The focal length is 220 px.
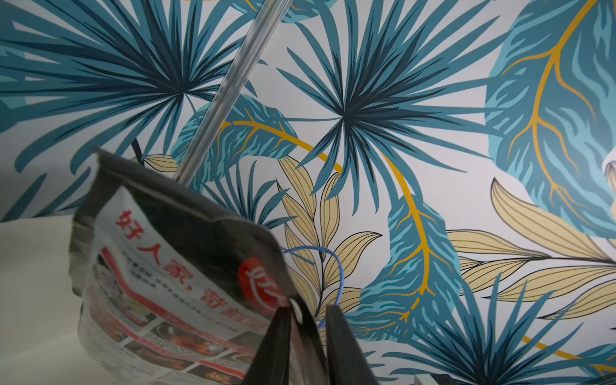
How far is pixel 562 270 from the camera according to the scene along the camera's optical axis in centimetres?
41.5

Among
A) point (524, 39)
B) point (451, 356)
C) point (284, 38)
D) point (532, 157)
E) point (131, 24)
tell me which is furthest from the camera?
point (451, 356)

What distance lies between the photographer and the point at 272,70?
0.51 m

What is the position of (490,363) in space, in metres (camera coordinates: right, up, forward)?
(0.436, -0.386, 0.514)

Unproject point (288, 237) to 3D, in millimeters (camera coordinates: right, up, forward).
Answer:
(-53, -120, 604)

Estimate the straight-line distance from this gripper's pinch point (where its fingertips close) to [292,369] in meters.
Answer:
0.03

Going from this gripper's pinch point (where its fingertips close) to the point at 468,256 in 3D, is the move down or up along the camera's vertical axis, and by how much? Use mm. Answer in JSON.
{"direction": "down", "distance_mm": 80}

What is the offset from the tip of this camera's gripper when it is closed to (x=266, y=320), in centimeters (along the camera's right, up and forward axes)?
(-1.9, -0.4, 0.3)

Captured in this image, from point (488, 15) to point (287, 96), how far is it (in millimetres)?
383

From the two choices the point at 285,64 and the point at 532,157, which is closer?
the point at 532,157

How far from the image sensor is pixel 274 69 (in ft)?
1.65

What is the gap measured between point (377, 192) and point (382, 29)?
0.30 metres

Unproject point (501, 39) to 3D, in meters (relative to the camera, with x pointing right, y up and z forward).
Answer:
(0.324, 0.237, 0.358)

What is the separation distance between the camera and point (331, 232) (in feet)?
1.82

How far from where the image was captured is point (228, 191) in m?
0.64

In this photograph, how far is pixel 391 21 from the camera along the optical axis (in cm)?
40.6

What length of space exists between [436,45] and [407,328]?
0.60 metres

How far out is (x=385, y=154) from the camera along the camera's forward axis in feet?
1.52

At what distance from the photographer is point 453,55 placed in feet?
1.26

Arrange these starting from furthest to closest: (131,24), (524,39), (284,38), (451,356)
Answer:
(451,356), (284,38), (524,39), (131,24)

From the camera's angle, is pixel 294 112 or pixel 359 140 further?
pixel 294 112

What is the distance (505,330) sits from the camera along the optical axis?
48.1 centimetres

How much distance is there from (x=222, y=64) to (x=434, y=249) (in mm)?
614

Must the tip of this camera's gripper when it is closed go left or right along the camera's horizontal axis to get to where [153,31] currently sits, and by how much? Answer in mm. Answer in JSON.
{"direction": "left", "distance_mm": 240}

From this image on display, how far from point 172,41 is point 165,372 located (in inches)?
17.35

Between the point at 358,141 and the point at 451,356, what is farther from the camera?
the point at 451,356

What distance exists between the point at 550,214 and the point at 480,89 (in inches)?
9.95
